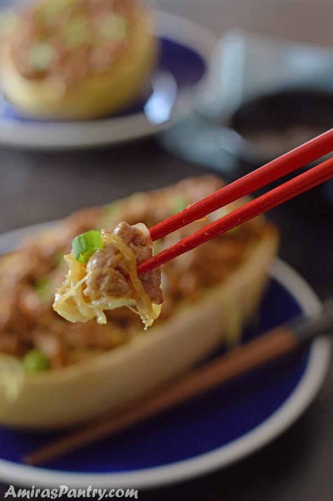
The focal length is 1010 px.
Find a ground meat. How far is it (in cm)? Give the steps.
Position in the image: (117, 270)
Endpoints: (85, 294), (151, 246)
Apparent size = sqrt((151 - 85)^2 + (294 - 246)^2) = 82 px
True size: about 2.7 cm
Depth = focal length * true size / apparent size = 1010 * 2.7 / 82 = 33.3 cm
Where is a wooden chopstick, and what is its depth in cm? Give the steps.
Position in the image: (173, 394)
Endpoints: (27, 463), (293, 336)
Apparent size = sqrt((293 - 27)^2 + (463 - 336)^2) = 295 px
True size: about 14.8 cm
Depth = focal length * true size / apparent size = 1010 * 14.8 / 295 = 50.7 cm
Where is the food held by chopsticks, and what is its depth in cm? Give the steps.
Position in the image: (110, 276)
Endpoints: (54, 308), (152, 250)
Apparent size = sqrt((152 - 54)^2 + (308 - 250)^2) = 114 px
True size: about 3.8 cm
Depth = focal length * true size / apparent size = 1010 * 3.8 / 114 = 33.7 cm
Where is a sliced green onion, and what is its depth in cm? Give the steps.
Position in the image: (86, 245)
Endpoints: (75, 258), (99, 231)
Apparent size = sqrt((99 - 75)^2 + (258 - 231)^2) = 36 px
True size: about 1.2 cm
Depth = focal length * true size / apparent size = 1010 * 1.2 / 36 = 33.7 cm
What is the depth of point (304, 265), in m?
0.657
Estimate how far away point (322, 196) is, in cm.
66.9
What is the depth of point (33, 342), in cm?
49.7
